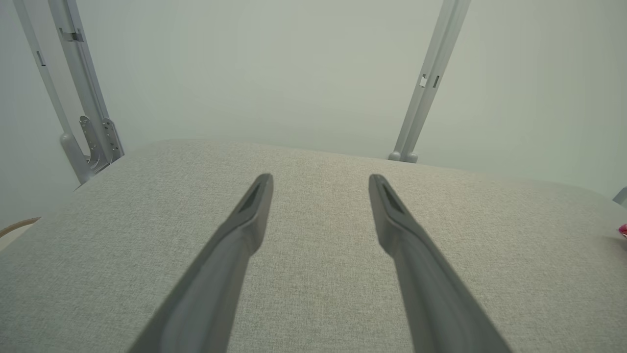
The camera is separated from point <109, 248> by 244 mm.
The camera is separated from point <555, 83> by 667 mm.
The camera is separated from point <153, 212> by 291 mm.
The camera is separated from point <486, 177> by 480 mm.
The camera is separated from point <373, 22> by 578 mm.
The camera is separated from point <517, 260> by 297 mm.
